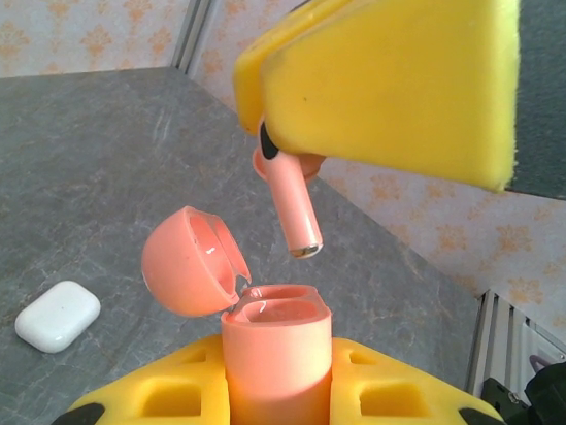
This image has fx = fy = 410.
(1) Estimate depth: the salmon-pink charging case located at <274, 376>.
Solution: 7cm
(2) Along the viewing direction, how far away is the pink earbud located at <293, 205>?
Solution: 7cm
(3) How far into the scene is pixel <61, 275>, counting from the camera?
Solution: 36cm
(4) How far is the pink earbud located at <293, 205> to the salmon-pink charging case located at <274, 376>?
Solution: 3cm
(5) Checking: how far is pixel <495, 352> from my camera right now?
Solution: 57cm
